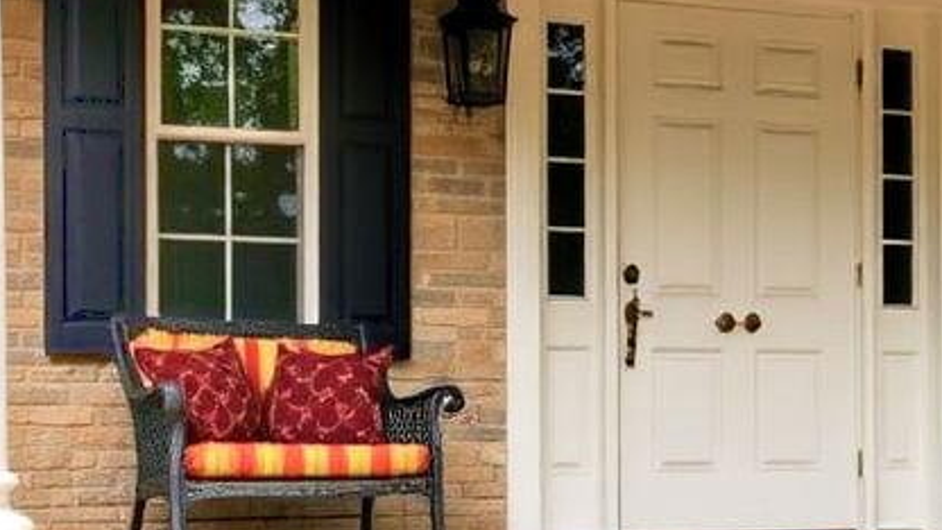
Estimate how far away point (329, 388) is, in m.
6.250
